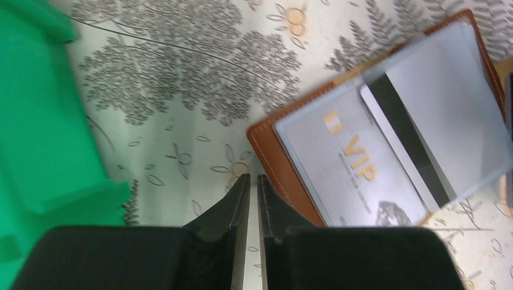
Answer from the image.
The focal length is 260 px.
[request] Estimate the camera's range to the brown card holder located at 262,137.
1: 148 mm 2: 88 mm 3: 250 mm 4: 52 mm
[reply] 1
